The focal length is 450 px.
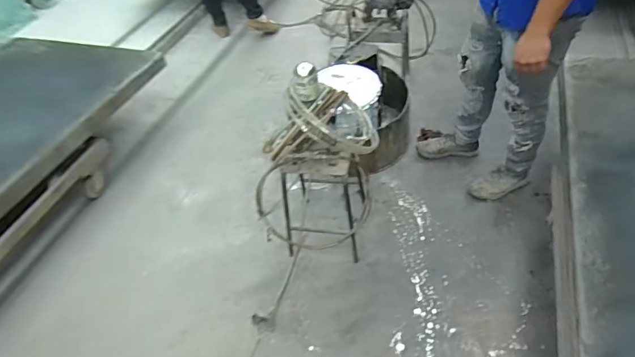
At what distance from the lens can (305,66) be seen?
132.3 centimetres

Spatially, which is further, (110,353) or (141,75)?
(141,75)

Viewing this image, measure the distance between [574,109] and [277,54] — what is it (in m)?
1.805

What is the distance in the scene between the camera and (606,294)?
1.103 metres

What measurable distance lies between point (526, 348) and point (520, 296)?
0.178 metres

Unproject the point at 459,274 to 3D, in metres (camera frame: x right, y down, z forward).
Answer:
(0.521, 0.351, 1.641)

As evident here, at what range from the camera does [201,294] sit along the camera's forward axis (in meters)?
1.658

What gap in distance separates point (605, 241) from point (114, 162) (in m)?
1.963

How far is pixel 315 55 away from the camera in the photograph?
274.8 centimetres

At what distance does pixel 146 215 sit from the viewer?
1.980 metres

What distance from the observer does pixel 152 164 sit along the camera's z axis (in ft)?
7.029

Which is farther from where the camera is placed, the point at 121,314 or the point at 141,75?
the point at 141,75

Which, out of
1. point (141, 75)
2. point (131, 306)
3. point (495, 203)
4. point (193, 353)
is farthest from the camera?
point (141, 75)

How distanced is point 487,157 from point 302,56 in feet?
4.317

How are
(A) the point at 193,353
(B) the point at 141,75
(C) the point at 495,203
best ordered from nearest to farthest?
(A) the point at 193,353, (C) the point at 495,203, (B) the point at 141,75

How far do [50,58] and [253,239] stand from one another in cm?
138.5

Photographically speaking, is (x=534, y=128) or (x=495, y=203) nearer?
(x=534, y=128)

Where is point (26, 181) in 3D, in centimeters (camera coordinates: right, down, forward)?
(-109.7, 1.2, 170.7)

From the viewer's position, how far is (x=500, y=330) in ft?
4.840

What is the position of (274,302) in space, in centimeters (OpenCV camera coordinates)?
(-15.5, 45.0, 163.1)

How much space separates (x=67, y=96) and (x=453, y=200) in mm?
1777

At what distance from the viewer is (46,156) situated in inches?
69.57

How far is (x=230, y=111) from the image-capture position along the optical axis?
7.532 ft
